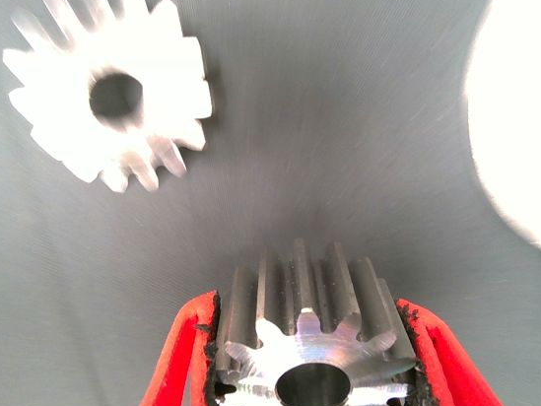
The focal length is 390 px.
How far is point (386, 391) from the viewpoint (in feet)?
0.25

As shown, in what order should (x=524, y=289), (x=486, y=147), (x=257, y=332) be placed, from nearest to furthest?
(x=257, y=332) < (x=486, y=147) < (x=524, y=289)

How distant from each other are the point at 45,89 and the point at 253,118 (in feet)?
0.20

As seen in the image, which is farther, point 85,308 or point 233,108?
point 85,308

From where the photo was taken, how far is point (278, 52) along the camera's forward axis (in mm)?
120

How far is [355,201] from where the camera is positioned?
0.457 feet

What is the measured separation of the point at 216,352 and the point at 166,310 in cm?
8.3

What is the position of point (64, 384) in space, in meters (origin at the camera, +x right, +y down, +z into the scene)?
(-0.090, 0.079, 0.163)

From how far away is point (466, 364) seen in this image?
70mm

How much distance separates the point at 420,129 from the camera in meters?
0.13

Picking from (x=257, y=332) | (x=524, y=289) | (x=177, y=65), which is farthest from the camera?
(x=524, y=289)

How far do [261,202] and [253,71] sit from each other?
44 millimetres

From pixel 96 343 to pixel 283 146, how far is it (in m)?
0.11

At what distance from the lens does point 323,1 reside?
0.12 meters

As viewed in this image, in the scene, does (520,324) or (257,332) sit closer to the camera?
(257,332)

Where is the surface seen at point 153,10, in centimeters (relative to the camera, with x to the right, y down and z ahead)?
(-3.3, -5.5, 11.1)

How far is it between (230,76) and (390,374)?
0.309ft

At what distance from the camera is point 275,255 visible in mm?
91

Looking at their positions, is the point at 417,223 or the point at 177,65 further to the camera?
the point at 417,223

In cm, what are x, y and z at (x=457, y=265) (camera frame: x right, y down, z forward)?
(7.4, 2.5, 15.0)

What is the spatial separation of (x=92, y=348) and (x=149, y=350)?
0.02 meters

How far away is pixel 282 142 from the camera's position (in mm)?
131

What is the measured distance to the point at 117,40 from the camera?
104mm
